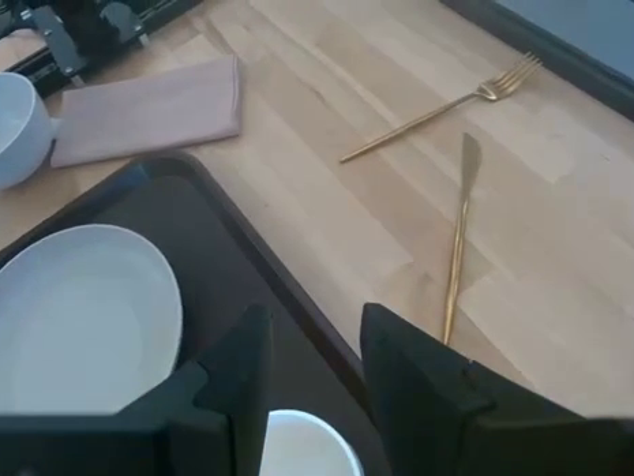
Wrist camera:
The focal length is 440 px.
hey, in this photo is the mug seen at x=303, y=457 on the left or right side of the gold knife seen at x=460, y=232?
left
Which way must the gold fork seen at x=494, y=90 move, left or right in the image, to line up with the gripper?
left
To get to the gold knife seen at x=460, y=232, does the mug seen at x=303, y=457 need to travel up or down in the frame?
up
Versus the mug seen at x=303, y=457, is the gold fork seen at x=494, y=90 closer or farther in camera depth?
farther
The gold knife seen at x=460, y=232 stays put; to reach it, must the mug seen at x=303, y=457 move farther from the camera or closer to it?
farther
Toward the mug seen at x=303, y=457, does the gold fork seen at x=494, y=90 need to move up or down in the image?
down
